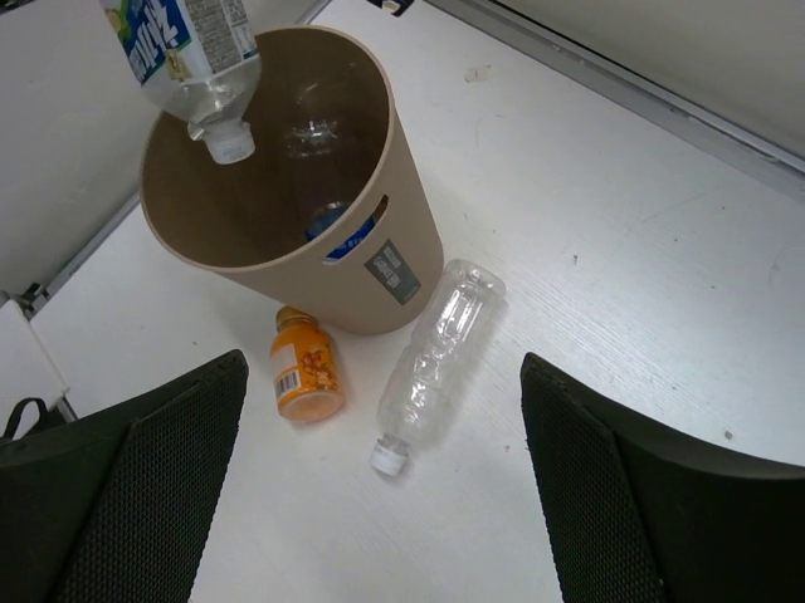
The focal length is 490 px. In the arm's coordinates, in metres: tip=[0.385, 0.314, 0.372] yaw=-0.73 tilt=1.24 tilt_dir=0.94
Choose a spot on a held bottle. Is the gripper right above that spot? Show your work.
Held bottle: pixel (189, 50)
Where the gripper would land: (497, 445)
Offset right in the picture ~ -0.126 m
Offset up in the picture ~ 0.192 m
Picture right, in the arm's axes = (cos(yaw), sin(yaw)) = (cos(-0.73), sin(-0.73)) = (0.745, -0.667)
Picture up, in the arm's axes = (-sin(yaw), cos(yaw)) = (0.667, 0.745)
Move = offset right * picture right + offset up * picture up = -0.126 * (0.745, -0.667) + 0.192 * (0.667, 0.745) = (0.034, 0.227) m
New position = tip + move = (0.385, 0.314) + (0.034, 0.227) = (0.419, 0.541) m
Length of the move = sqrt(0.034**2 + 0.227**2) = 0.230 m
Lined up (within 0.02 m)? 0.230 >= 0.02, so no
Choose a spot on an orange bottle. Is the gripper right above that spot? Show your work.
Orange bottle: pixel (305, 367)
Where the gripper would land: (497, 445)
Offset right in the picture ~ -0.170 m
Offset up in the picture ~ 0.070 m
Picture right, in the arm's axes = (cos(yaw), sin(yaw)) = (cos(-0.73), sin(-0.73)) = (0.745, -0.667)
Picture up, in the arm's axes = (-sin(yaw), cos(yaw)) = (0.667, 0.745)
Move = offset right * picture right + offset up * picture up = -0.170 * (0.745, -0.667) + 0.070 * (0.667, 0.745) = (-0.080, 0.166) m
New position = tip + move = (0.385, 0.314) + (-0.080, 0.166) = (0.305, 0.480) m
Length of the move = sqrt((-0.080)**2 + 0.166**2) = 0.184 m
Lined up (within 0.02 m)? 0.184 >= 0.02, so no
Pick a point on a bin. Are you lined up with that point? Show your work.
Bin: pixel (403, 239)
Where the gripper would land: (497, 445)
Offset right in the picture ~ -0.047 m
Offset up in the picture ~ 0.144 m
Picture right, in the arm's axes = (cos(yaw), sin(yaw)) = (cos(-0.73), sin(-0.73)) = (0.745, -0.667)
Picture up, in the arm's axes = (-sin(yaw), cos(yaw)) = (0.667, 0.745)
Move = offset right * picture right + offset up * picture up = -0.047 * (0.745, -0.667) + 0.144 * (0.667, 0.745) = (0.061, 0.139) m
New position = tip + move = (0.385, 0.314) + (0.061, 0.139) = (0.446, 0.453) m
Length of the move = sqrt(0.061**2 + 0.139**2) = 0.152 m
Lined up (within 0.02 m)? 0.152 >= 0.02, so no
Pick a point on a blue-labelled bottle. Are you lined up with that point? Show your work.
Blue-labelled bottle: pixel (325, 214)
Where the gripper would land: (497, 445)
Offset right in the picture ~ -0.139 m
Offset up in the picture ~ 0.209 m
Picture right, in the arm's axes = (cos(yaw), sin(yaw)) = (cos(-0.73), sin(-0.73)) = (0.745, -0.667)
Picture up, in the arm's axes = (-sin(yaw), cos(yaw)) = (0.667, 0.745)
Move = offset right * picture right + offset up * picture up = -0.139 * (0.745, -0.667) + 0.209 * (0.667, 0.745) = (0.036, 0.248) m
New position = tip + move = (0.385, 0.314) + (0.036, 0.248) = (0.421, 0.562) m
Length of the move = sqrt(0.036**2 + 0.248**2) = 0.251 m
Lined up (within 0.02 m)? 0.251 >= 0.02, so no
